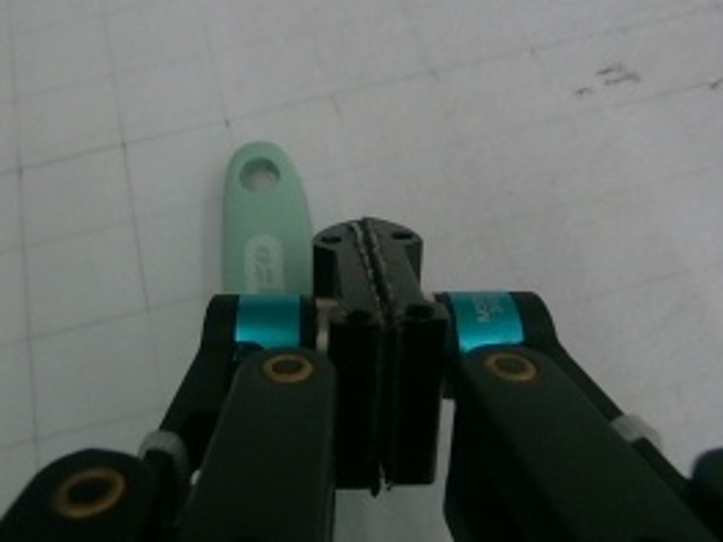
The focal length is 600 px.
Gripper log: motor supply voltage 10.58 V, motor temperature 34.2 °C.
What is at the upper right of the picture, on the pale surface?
Small dark scribbles or marks
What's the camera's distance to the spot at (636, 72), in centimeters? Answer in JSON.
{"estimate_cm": 13.8}
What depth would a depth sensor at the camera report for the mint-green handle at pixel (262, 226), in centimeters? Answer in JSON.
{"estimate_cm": 12.1}
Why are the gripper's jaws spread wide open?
They aren't; they're closed together.
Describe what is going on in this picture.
A mostly black robot gripper with shiny blue parts reaches over a pale surface marked with a faint grid of lines. A light green, rounded handle-like piece with a hole near its end lies on the surface, partly hidden by the gripper. A few small dark marks are visible toward the upper right.
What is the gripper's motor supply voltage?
10.58 V
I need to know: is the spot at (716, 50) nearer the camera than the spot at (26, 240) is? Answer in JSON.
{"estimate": false}
